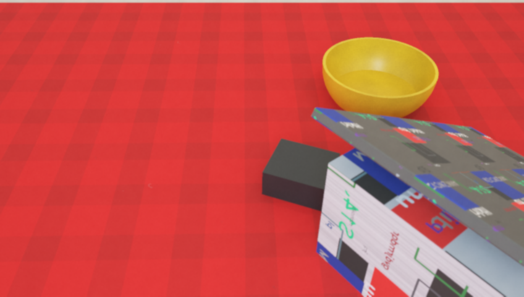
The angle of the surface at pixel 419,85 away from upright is 29 degrees.
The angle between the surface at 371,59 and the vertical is 25 degrees.
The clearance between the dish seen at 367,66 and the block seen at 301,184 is 54mm.
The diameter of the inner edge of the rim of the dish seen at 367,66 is 76mm.
